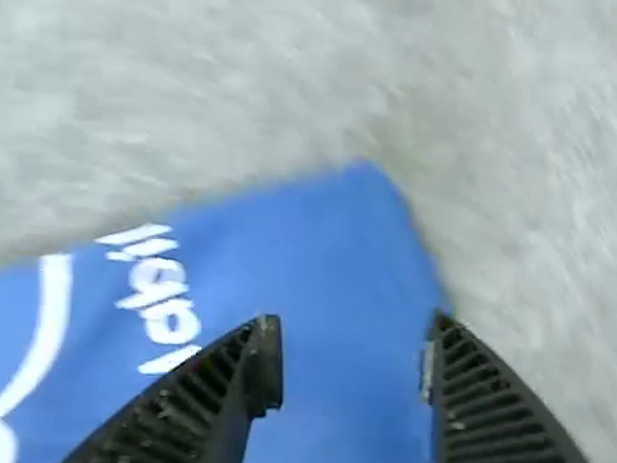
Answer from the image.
Measure how far the spot at (181,8) and the spot at (340,91) are from each other. (in metres) Just the number.
Answer: 0.070
Work out how far the spot at (79,223) is from the camera's viewpoint. (in metres) Just the number.
Answer: 0.230
I want to know how far the spot at (181,8) is from the camera. (in metres) Just the number.
Answer: 0.247
how far away is the spot at (169,311) from the camera in this shot
(in metres) Just the number.
Answer: 0.221
what depth is the spot at (413,133) at
(in metres) Just the number.
Answer: 0.256
